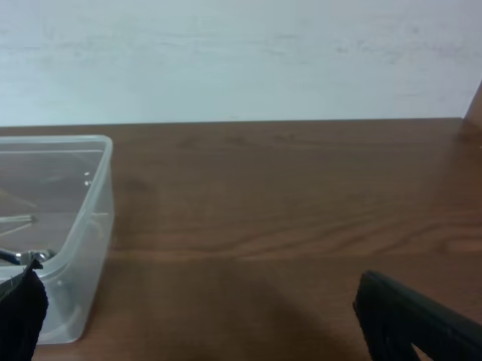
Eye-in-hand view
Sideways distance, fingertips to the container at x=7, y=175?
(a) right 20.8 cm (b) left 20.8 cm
(b)
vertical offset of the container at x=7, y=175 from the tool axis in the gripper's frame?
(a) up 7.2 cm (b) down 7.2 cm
(b)
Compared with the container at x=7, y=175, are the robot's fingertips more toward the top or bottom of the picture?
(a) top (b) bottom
(b)
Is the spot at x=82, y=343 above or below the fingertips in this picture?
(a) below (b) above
(a)
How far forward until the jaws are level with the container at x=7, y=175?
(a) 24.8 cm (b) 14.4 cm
(a)
